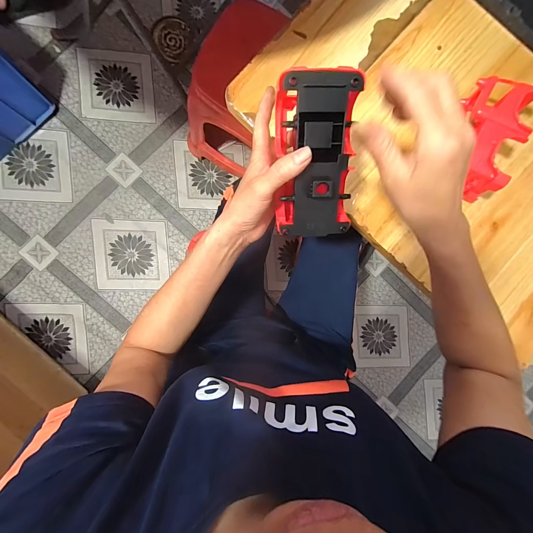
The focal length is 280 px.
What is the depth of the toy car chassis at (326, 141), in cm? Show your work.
Endpoints: (320, 68), (306, 237)
True size ≈ 17.1 cm
Size in the image = √((320 - 306)² + (237 - 68)²) = 170 px
Depth = focal length · true size / size in the image = 280 · 17.1 / 170 = 28.2 cm
